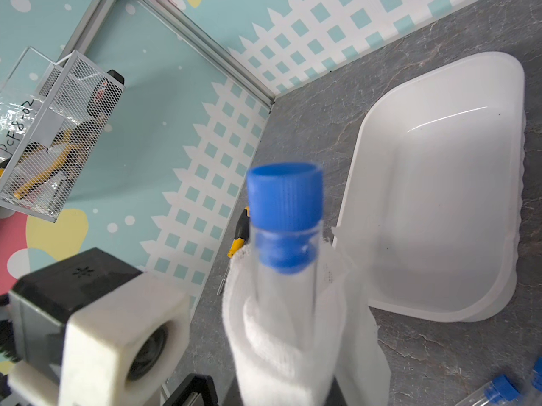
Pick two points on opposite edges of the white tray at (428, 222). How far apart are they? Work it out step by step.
Real size ≈ 16.8 cm
Opposite edges: (347, 179), (521, 190)
Size in pixels = √((521 - 347)² + (190 - 179)²) = 174 px
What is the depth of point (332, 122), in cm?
53.6
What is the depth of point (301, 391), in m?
0.064
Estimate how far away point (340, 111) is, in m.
0.533
